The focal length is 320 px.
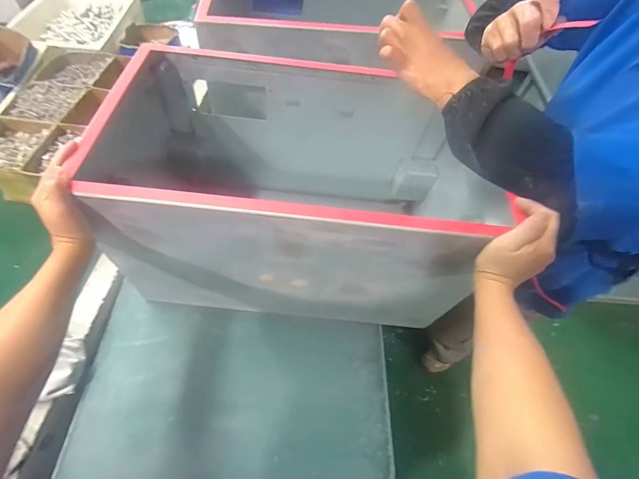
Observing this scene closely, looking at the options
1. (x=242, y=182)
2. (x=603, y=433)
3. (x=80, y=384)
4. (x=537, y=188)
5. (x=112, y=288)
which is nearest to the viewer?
(x=537, y=188)

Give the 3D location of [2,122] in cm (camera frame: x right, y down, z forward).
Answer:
(-65.7, -24.2, 63.2)

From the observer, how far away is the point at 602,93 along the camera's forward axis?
517 millimetres

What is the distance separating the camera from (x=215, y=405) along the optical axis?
1.668ft

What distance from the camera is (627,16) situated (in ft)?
1.65

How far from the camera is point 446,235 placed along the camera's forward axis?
364 mm

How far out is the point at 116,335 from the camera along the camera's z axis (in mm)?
542

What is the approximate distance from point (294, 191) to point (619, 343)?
1.62 meters

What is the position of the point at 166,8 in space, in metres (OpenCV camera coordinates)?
(-0.598, -0.896, 1.234)

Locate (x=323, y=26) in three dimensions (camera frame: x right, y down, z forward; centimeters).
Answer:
(0.6, -38.1, 58.6)

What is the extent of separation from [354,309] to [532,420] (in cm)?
32.8

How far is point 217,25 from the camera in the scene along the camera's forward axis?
0.56 metres

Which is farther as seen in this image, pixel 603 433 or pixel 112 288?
pixel 603 433

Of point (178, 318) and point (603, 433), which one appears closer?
point (178, 318)

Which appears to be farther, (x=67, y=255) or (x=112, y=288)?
(x=112, y=288)

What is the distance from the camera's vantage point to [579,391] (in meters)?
1.49

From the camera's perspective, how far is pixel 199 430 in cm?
49.0

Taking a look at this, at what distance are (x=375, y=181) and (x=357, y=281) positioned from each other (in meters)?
0.33

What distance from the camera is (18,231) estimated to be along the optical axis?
0.66m

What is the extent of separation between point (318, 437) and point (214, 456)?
163 mm

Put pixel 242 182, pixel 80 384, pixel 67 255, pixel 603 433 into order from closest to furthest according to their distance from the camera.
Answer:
1. pixel 67 255
2. pixel 80 384
3. pixel 242 182
4. pixel 603 433

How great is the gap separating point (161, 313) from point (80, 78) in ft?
2.14

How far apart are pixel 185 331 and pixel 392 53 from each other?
0.54 m
